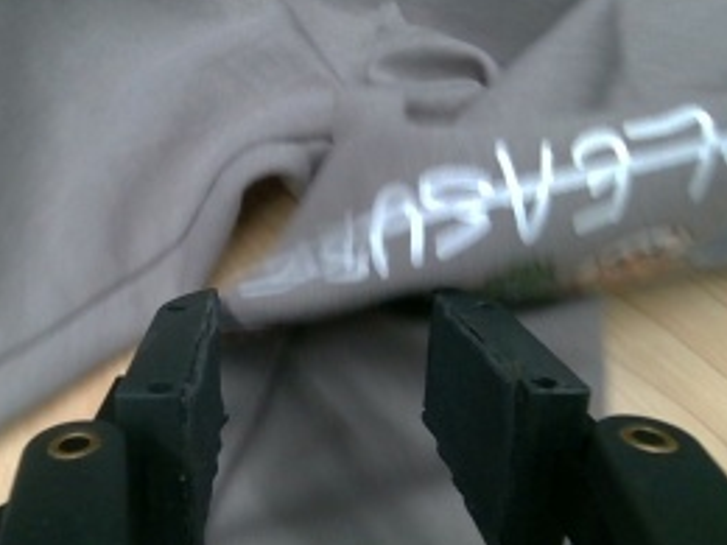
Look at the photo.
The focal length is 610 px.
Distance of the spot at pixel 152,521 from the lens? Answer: Looks like 6.7cm.
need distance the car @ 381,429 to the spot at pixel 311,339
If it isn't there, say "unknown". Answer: unknown
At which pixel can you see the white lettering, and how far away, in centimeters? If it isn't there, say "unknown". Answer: 538,197, 11.0cm
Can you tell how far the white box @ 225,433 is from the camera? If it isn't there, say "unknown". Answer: unknown
